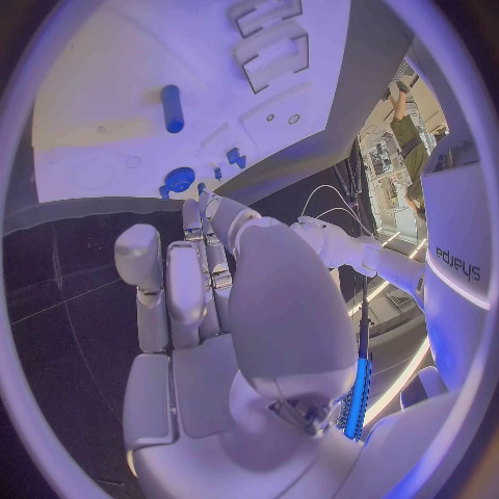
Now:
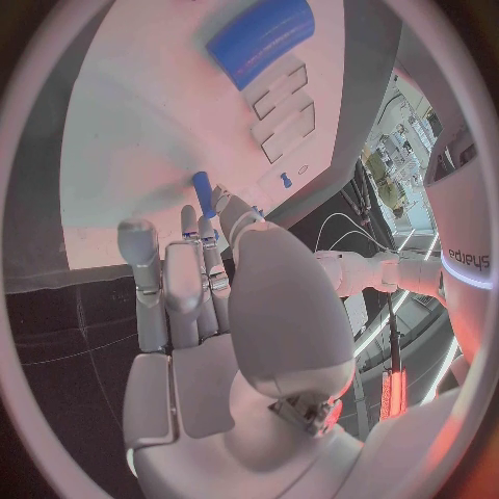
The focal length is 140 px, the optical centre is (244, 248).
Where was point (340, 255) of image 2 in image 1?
[324, 225]
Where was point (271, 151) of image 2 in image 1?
[256, 80]
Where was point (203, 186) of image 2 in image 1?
[171, 102]
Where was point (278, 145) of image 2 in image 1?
[264, 74]
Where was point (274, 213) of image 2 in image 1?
[261, 167]
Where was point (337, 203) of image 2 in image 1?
[328, 176]
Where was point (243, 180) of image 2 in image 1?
[224, 112]
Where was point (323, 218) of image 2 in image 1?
[313, 187]
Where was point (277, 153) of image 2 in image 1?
[262, 83]
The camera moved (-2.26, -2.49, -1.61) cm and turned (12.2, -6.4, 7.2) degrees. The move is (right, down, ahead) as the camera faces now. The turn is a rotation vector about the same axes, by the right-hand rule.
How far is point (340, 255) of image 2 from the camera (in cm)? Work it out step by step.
In image 1: (324, 225)
Lens distortion: too large to triangulate
Depth by eye: about 35.7 cm
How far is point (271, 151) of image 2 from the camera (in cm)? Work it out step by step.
In image 1: (256, 80)
Lens distortion: too large to triangulate
Depth by eye: about 13.9 cm
